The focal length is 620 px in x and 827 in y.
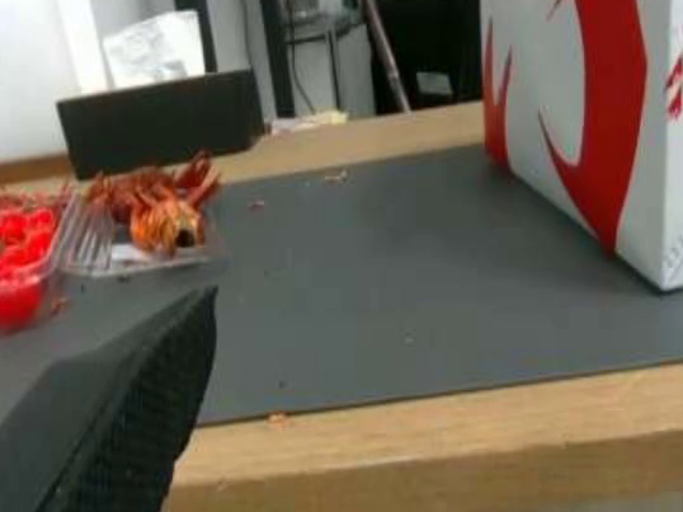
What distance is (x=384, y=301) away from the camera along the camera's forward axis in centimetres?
33.7

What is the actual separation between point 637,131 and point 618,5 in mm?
48

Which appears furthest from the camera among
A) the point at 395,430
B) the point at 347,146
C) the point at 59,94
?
the point at 59,94

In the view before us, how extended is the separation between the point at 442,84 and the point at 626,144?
8.277 ft

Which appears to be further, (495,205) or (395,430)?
(495,205)

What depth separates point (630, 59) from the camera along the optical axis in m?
0.287

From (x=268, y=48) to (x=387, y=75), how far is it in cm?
118.6

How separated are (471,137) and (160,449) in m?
0.580

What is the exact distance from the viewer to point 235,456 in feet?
0.801

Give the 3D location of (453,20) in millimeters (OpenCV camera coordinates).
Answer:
(494, -768, 2655)

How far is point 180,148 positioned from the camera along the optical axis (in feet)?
2.656

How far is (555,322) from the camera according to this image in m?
0.278

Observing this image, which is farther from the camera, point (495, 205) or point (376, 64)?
point (376, 64)

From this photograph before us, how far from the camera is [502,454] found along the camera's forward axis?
0.209m

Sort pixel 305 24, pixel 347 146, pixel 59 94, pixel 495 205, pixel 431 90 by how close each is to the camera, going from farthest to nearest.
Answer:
pixel 431 90 → pixel 305 24 → pixel 59 94 → pixel 347 146 → pixel 495 205

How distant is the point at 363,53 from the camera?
2.702 m

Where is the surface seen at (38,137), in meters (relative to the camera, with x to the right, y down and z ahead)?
(-0.421, -0.124, 0.926)

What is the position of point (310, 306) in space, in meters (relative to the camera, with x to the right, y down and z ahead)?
(-0.016, 0.021, 0.350)

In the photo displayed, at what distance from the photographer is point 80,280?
0.459m

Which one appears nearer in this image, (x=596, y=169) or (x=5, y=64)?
(x=596, y=169)

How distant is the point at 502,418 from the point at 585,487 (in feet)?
0.116

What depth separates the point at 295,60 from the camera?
6.196 feet
